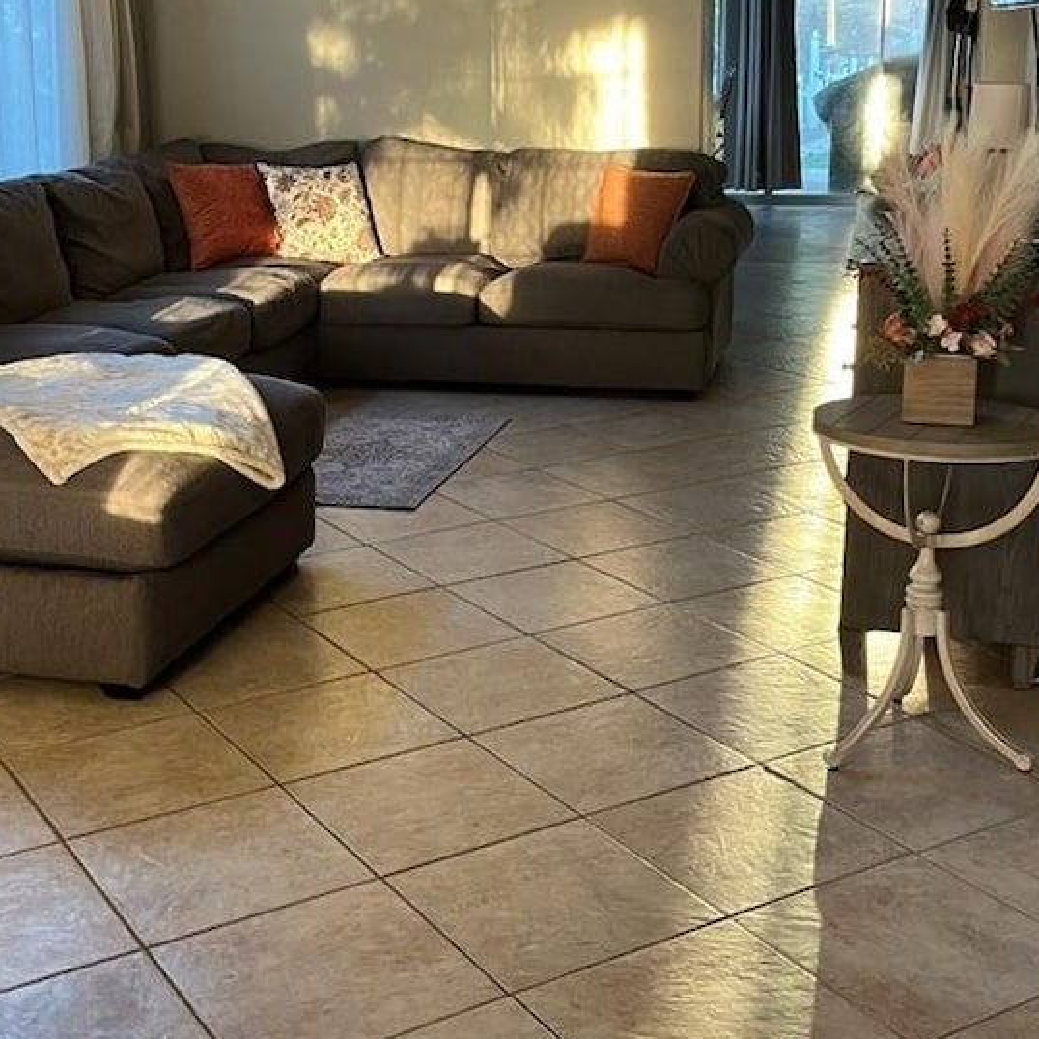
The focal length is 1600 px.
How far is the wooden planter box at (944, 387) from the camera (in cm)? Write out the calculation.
Endpoints: (901, 391), (978, 391)
Actual size ≈ 14.4 cm
Size in pixels = 978 − 901 = 77 px
Depth = focal length × actual size ÷ size in pixels = 1600 × 14.4 ÷ 77 = 299.2 cm
